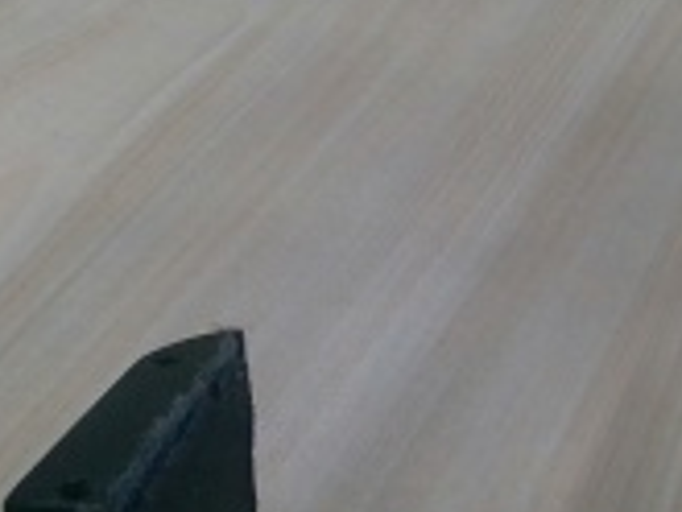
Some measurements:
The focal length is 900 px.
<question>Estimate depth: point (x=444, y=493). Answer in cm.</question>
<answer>15.6cm.</answer>
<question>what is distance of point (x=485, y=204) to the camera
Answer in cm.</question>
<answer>20.2cm.</answer>
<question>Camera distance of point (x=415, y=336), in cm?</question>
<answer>17.9cm.</answer>
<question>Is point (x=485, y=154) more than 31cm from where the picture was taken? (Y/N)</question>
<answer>N.</answer>
